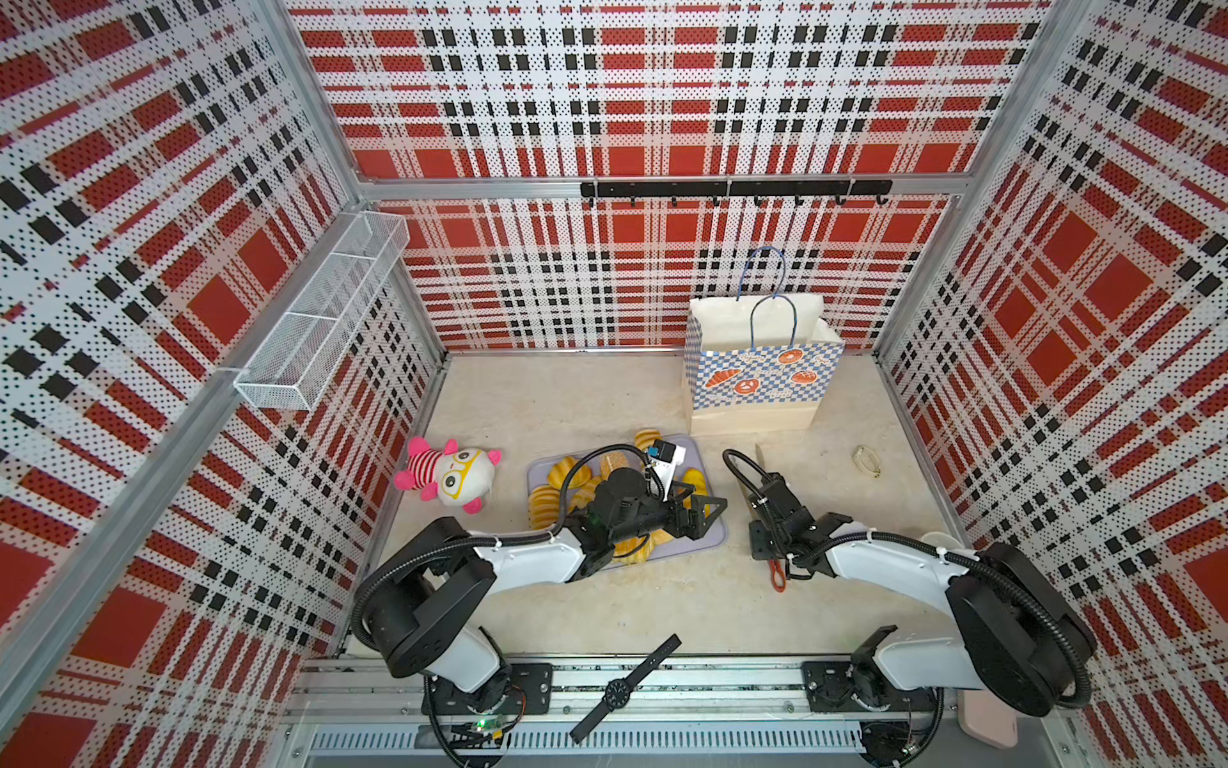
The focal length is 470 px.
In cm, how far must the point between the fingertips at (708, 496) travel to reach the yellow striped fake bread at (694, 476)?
14.4
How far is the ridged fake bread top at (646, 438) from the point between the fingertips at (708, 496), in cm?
24.2
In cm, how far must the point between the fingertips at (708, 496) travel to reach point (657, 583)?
19.7
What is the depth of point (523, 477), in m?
0.996
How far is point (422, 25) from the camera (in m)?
0.730
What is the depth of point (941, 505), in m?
1.011
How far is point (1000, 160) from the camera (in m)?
0.857
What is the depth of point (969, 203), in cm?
91.8
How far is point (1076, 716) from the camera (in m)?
0.725
